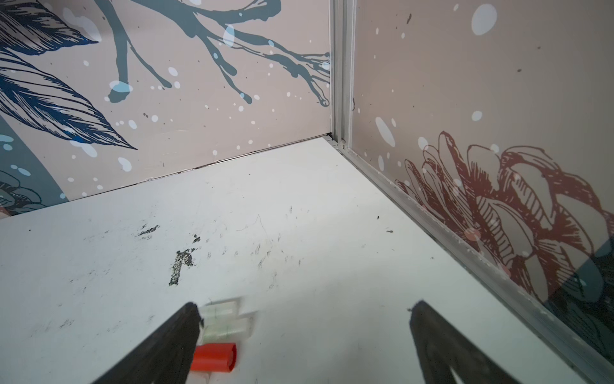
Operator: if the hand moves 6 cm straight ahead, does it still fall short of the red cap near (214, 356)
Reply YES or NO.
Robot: NO.
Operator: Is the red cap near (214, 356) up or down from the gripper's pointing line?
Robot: Down.
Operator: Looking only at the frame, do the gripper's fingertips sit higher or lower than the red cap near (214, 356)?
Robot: Higher.
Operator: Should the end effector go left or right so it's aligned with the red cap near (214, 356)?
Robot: Left.
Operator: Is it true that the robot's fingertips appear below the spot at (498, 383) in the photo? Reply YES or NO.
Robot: NO.
